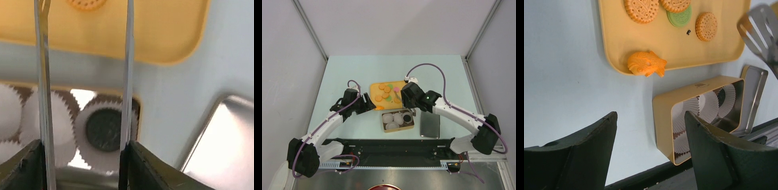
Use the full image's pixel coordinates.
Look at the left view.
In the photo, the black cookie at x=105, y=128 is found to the right of the gripper.
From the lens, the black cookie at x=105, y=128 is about 28.1 centimeters away.
